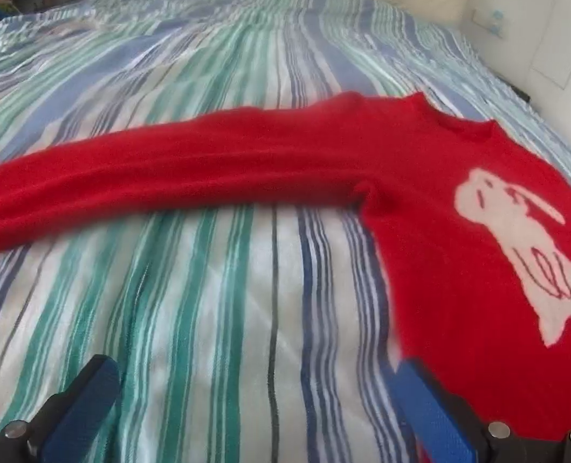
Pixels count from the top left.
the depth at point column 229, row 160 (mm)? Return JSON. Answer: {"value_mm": 195}
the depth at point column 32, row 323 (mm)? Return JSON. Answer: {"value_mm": 106}
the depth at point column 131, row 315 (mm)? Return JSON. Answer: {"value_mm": 121}
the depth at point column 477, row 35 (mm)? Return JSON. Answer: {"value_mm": 1419}
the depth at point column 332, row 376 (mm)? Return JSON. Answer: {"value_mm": 122}
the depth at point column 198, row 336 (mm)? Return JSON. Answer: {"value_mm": 122}
